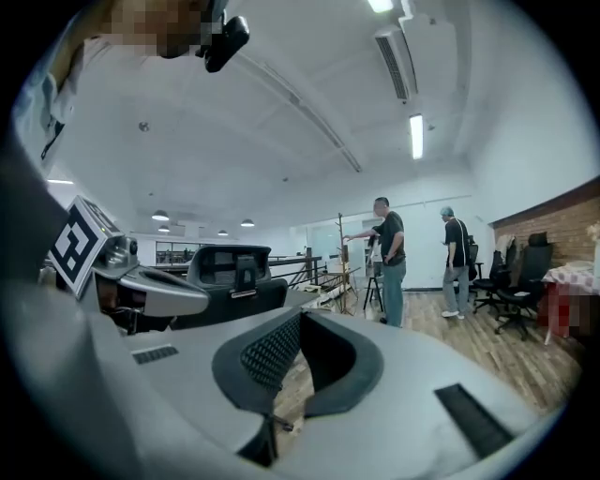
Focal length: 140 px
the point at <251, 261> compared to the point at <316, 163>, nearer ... point at <251, 261>
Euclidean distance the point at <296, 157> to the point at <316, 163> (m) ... 0.59
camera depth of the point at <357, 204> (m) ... 3.78
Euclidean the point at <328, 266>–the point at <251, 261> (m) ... 2.24
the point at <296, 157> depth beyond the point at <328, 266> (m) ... 0.77
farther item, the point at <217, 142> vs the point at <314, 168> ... point at <314, 168>
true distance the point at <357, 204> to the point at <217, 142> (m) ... 3.79
